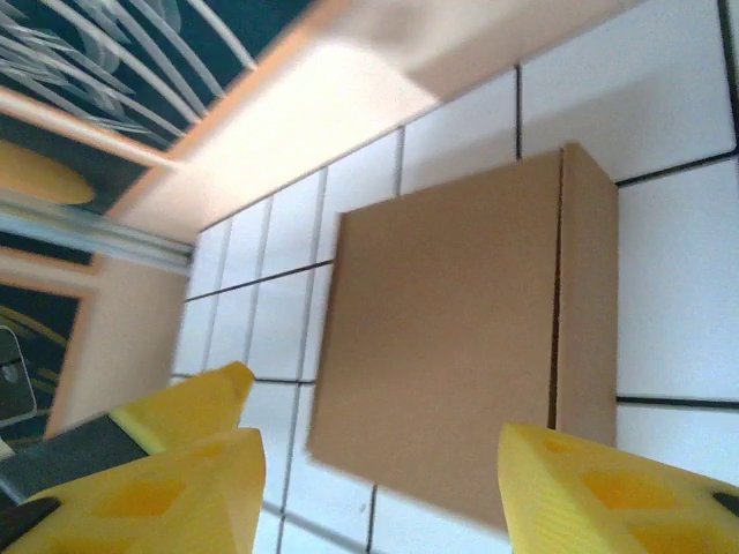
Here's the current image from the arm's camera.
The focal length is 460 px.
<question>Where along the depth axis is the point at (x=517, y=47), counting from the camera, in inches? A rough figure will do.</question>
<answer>11 in.</answer>
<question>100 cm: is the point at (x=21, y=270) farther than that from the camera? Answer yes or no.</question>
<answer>No.</answer>
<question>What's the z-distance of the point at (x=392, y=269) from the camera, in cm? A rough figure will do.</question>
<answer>25 cm.</answer>
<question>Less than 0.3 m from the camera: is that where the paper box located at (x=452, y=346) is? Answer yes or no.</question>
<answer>Yes.</answer>
